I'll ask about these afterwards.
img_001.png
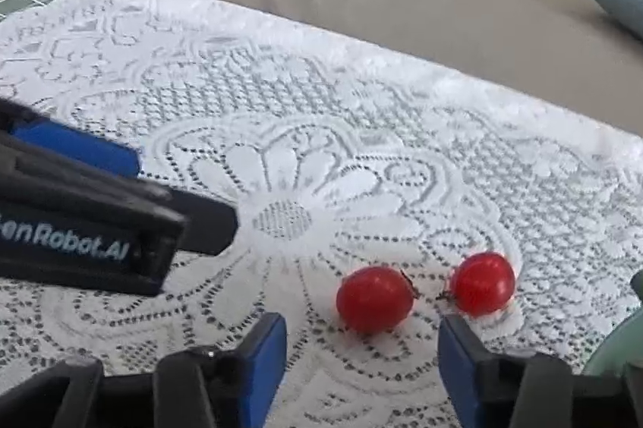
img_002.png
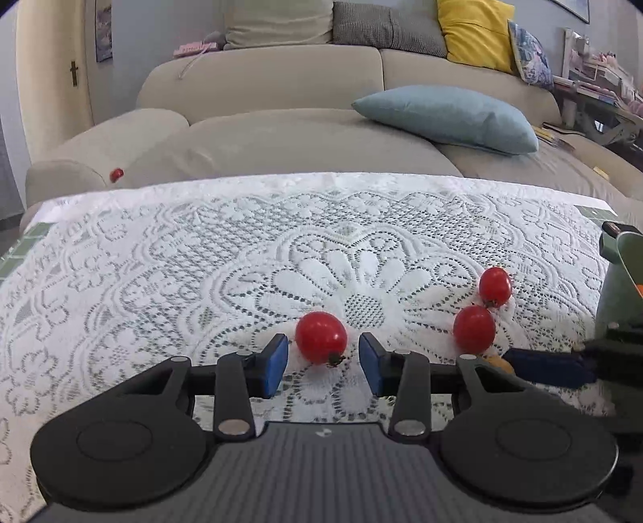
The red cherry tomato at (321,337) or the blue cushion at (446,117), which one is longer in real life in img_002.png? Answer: the blue cushion
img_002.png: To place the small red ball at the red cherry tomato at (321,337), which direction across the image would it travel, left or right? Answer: right
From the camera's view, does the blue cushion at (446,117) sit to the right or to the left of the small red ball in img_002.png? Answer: right
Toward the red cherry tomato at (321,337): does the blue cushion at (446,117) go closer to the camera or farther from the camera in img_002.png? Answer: closer
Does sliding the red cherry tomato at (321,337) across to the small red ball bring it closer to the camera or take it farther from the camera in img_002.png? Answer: farther
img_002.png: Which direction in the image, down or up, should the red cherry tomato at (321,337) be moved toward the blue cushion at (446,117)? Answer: up
